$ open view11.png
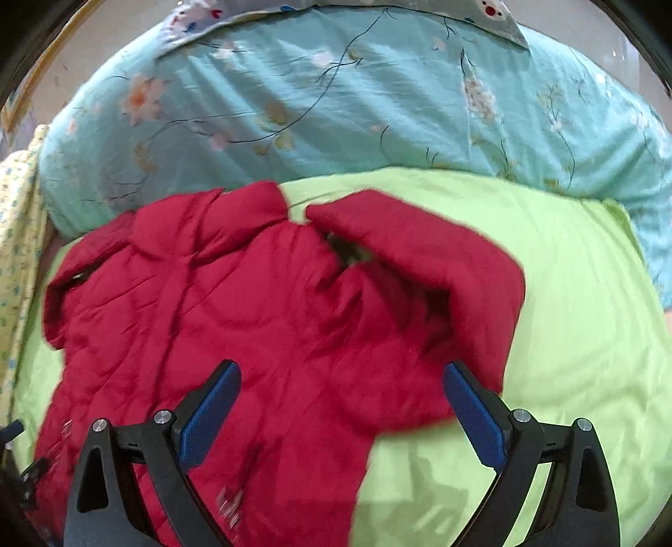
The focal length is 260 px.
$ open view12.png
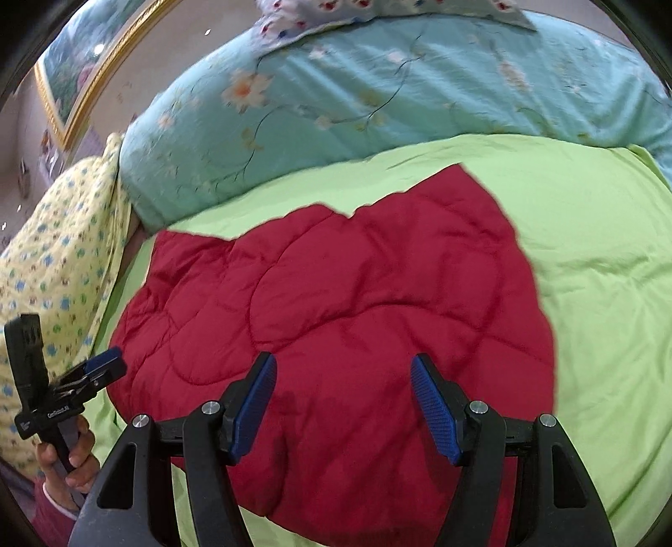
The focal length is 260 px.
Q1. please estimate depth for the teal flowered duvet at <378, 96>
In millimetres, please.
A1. 374mm

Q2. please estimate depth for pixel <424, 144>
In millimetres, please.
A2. 413mm

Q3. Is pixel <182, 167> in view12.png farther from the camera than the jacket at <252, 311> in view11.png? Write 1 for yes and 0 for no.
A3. 1

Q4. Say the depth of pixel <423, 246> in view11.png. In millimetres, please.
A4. 185mm

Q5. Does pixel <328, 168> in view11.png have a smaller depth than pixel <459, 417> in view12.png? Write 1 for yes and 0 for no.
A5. 0

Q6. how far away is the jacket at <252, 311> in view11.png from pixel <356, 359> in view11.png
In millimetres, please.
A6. 100mm

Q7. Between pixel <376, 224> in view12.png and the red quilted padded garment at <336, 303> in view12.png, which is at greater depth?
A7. Pixel <376, 224> in view12.png

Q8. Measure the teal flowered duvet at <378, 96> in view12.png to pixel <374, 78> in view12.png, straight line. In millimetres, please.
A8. 41mm

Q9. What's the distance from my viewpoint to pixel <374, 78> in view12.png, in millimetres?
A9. 351mm

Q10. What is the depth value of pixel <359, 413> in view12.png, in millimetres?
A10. 128mm

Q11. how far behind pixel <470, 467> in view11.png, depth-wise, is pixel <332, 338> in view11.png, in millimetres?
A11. 70mm

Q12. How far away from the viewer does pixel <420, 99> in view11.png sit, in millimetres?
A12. 286mm

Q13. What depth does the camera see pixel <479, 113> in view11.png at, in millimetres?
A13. 285mm

